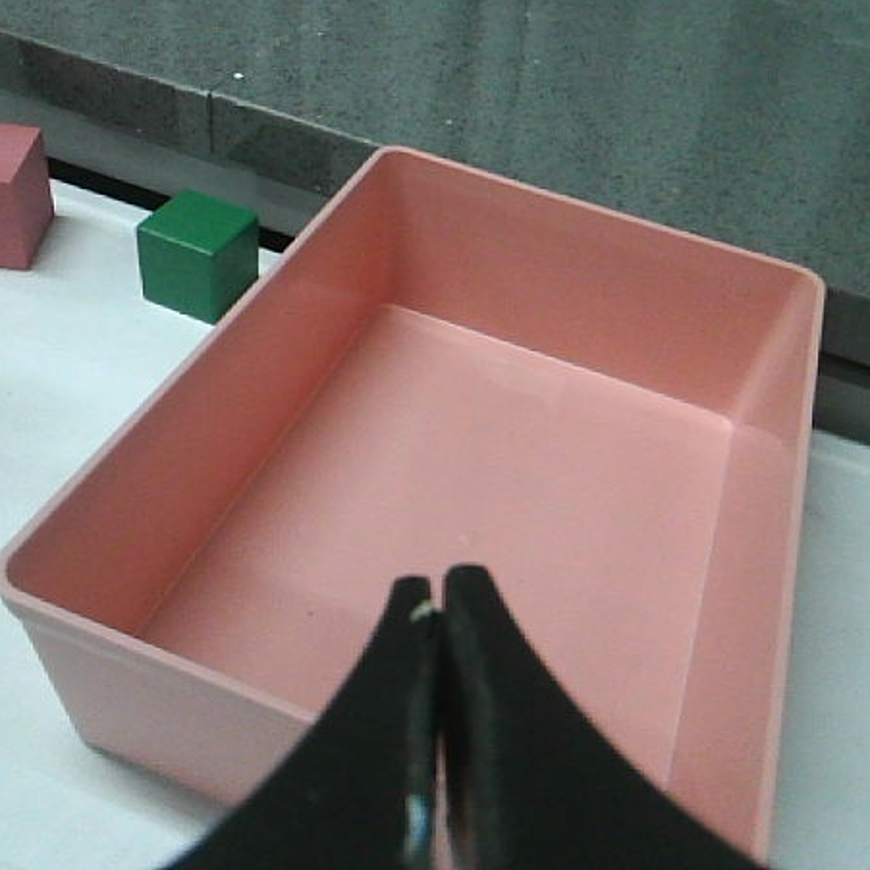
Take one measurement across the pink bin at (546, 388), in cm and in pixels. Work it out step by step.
Actual size ≈ 25.2 cm
Edges: (100, 452), (797, 525)
Size in pixels = √((797 − 100)² + (525 − 452)²) = 701 px
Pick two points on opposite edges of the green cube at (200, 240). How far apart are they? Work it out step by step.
Actual size ≈ 6.6 cm
Edges: (177, 311), (214, 199)
Size in pixels = √((214 − 177)² + (311 − 199)²) = 118 px
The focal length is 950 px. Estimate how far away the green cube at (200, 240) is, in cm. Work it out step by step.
Depth = focal length × actual size / size in pixels = 950 × 6.6 / 118 = 53.1 cm
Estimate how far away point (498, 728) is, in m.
0.08
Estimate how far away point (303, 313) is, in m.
0.45
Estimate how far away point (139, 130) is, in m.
0.56
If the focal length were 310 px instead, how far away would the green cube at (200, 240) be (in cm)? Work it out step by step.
Depth = focal length × actual size / size in pixels = 310 × 6.6 / 118 = 17.3 cm
